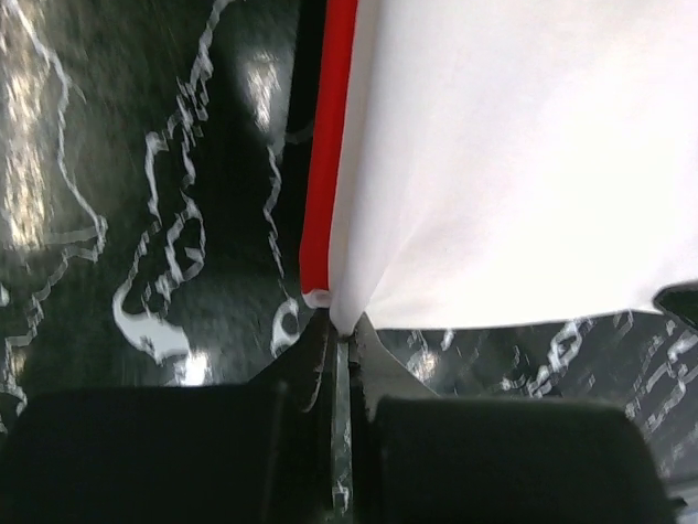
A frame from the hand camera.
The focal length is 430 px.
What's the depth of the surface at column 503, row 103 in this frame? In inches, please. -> 5.5 inches
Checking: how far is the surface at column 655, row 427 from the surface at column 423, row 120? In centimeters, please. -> 11.0 centimeters
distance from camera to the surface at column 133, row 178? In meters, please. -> 0.120 meters
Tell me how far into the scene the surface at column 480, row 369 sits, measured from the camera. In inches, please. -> 9.0 inches
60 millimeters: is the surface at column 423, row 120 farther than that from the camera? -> yep
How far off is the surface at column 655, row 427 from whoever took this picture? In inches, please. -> 1.3 inches
